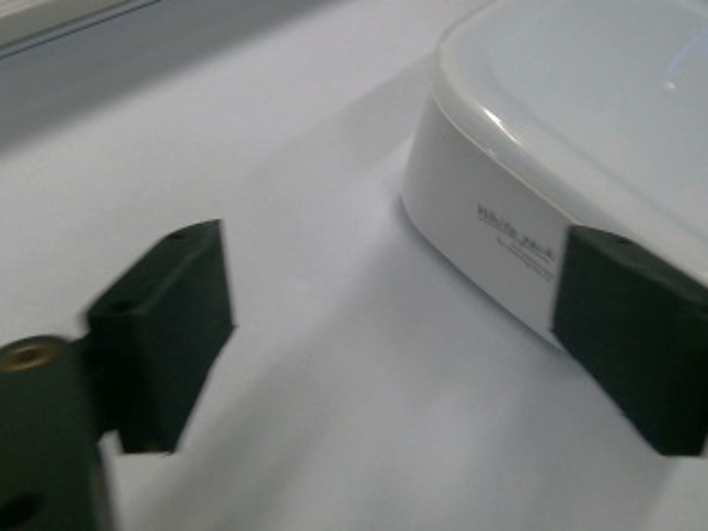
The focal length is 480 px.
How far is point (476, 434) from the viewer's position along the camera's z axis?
0.142m

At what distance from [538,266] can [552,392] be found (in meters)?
0.044

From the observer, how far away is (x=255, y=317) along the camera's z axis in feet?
0.490

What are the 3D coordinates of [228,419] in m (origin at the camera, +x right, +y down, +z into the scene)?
(-0.035, 0.042, 0.133)

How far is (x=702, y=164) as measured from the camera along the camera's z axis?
0.413 ft

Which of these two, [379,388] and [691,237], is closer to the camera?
[691,237]

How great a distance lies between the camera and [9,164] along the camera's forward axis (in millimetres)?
163

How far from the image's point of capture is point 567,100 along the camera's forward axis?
0.129 metres

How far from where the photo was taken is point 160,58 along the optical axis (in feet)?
0.657

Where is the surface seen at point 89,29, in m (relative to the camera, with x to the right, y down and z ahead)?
(-0.111, -0.099, 0.202)

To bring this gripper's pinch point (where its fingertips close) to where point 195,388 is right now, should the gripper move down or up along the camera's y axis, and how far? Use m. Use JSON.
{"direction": "down", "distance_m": 0.020}

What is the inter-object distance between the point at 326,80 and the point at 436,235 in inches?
3.71

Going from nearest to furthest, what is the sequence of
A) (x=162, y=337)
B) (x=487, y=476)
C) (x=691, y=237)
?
(x=162, y=337) < (x=691, y=237) < (x=487, y=476)

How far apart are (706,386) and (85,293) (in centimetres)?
15.3

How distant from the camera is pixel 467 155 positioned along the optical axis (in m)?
0.129

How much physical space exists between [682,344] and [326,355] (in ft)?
0.314

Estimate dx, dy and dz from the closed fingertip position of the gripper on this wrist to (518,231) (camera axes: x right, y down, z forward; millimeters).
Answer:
(35, -12, 23)

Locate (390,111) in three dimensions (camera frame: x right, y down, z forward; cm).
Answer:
(1.6, -6.6, 20.7)

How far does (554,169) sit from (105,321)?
0.102 meters

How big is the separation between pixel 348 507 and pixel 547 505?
5.7 centimetres

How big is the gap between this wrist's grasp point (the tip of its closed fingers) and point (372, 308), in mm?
48

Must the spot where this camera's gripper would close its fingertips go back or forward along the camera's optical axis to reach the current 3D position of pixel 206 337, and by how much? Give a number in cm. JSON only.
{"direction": "back", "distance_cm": 1.9}

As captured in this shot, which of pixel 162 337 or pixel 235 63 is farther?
pixel 235 63

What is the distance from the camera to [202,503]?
122 millimetres

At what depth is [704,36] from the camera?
0.502ft

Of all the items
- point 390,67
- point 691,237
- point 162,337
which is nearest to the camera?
point 162,337
